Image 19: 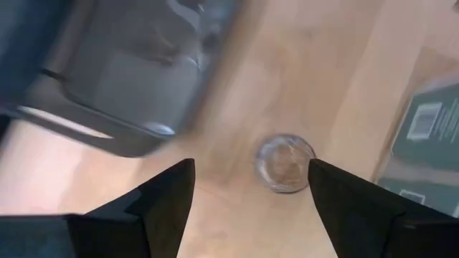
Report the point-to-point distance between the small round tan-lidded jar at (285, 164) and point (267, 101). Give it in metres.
Around 0.056 m

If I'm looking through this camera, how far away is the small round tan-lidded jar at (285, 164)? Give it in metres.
Around 0.201 m

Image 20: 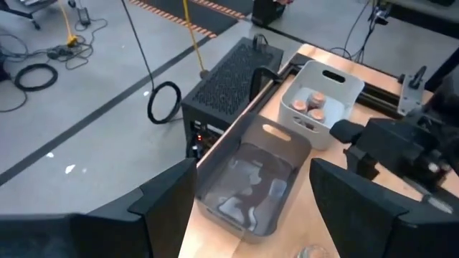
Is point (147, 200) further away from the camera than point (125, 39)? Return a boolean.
False

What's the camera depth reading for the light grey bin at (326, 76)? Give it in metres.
Around 0.588 m

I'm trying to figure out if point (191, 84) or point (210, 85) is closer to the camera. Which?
Point (210, 85)

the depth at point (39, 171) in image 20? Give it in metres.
Around 1.310 m

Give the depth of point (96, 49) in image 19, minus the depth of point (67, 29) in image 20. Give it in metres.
-2.049 m

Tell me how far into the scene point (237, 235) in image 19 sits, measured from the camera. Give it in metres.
Around 0.197 m

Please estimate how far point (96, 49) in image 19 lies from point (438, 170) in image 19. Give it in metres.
Around 0.271 m

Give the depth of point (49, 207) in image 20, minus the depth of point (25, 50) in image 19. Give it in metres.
1.019 m

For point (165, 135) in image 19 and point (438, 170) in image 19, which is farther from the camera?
Point (165, 135) in image 19

